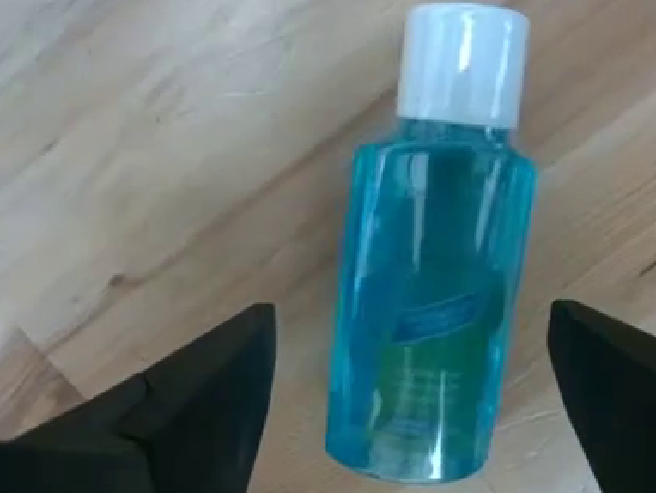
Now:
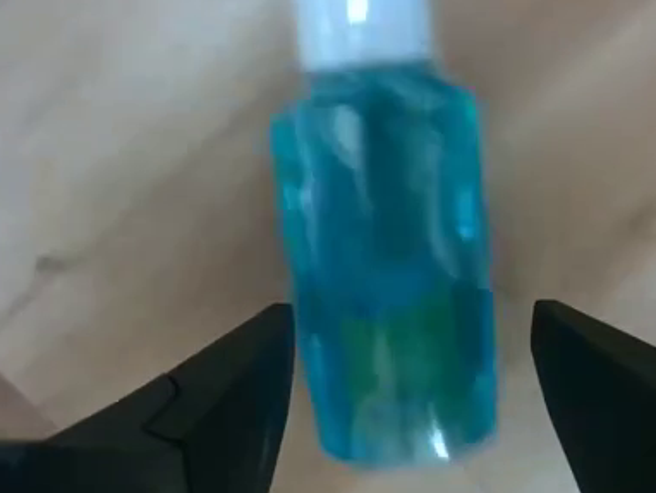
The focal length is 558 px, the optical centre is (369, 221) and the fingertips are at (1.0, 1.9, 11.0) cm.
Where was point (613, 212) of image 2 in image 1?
[631, 261]
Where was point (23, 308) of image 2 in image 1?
[92, 320]
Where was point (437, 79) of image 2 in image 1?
[509, 146]
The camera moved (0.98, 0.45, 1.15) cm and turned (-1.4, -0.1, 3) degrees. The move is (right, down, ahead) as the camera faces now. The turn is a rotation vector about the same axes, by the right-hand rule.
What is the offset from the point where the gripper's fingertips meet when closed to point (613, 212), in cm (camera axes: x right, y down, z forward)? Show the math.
Match in image 1: (631, 261)
Lens distortion: small
Without the rotation = (631, 261) rotated by (1.4, 0.1, -3) degrees = (633, 234)
Parallax in y = 234 - 212 = 22 px
Pixels from centre = 234 - 221 = 13 px
Depth = (focal length * move down - pixels from centre * move ahead) / parallax = (558 * 0.45 - 13 * 1.15) / 22 = (251.1 - 14.95) / 22 = 236.15 / 22 = 10.7 cm
Right of the camera = (x - centre x) * depth / focal length = (613 - 369) * 10.7 / 558 = 4.7 cm
Down from the camera = (y - centre y) * depth / focal length = (212 - 221) * 10.7 / 558 = -0.2 cm
Offset = (right, down, depth) - fingertips = (4.7, -0.2, 10.7) - (1.0, 1.9, 11.0) = (3.7, -2.1, -0.3) cm
If I closed now, would that point be between the fingertips? no
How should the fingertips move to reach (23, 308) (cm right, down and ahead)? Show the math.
Match in image 1: (92, 320)
Lens distortion: small
Without the rotation = (92, 320) rotated by (1.4, 0.1, -3) degrees = (100, 320)
Parallax in x = 100 - 23 = 77 px
Pixels from centre = 100 - 369 = -269 px
Depth = (focal length * move right - pixels from centre * move ahead) / parallax = (558 * 0.98 - (-269) * 1.15) / 77 = (546.84 - (-309.35)) / 77 = 856.19 / 77 = 11.1 cm
Right of the camera = (x - centre x) * depth / focal length = (23 - 369) * 11.1 / 558 = -6.9 cm
Down from the camera = (y - centre y) * depth / focal length = (308 - 221) * 11.1 / 558 = 1.7 cm
Offset = (right, down, depth) - fingertips = (-6.9, 1.7, 11.1) - (1.0, 1.9, 11.0) = (-7.9, -0.2, 0.1) cm
If I closed now, would that point be between the fingertips? no
